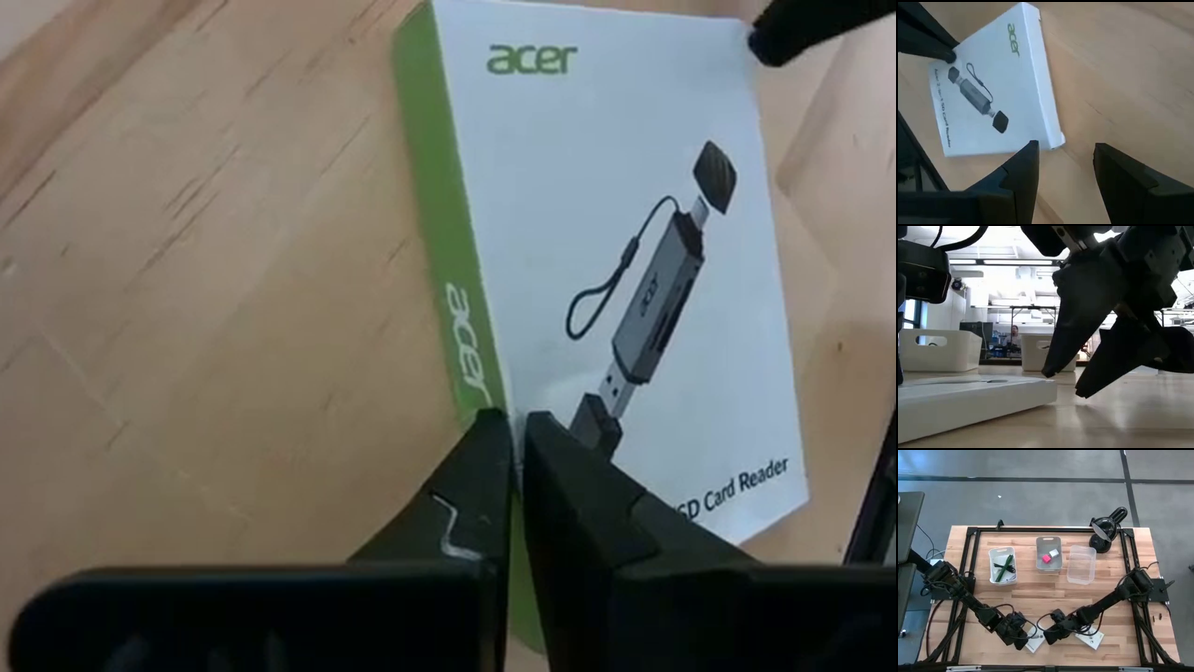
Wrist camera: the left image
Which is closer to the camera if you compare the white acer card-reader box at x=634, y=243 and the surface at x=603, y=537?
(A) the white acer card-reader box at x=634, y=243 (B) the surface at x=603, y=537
B
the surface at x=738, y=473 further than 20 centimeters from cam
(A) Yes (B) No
B
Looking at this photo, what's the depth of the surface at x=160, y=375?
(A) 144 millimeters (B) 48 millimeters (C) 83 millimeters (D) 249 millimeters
C
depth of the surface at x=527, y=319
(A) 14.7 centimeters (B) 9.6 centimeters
B
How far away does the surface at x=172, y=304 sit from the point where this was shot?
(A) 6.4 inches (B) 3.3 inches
B
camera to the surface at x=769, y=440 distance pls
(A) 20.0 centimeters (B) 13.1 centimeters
B
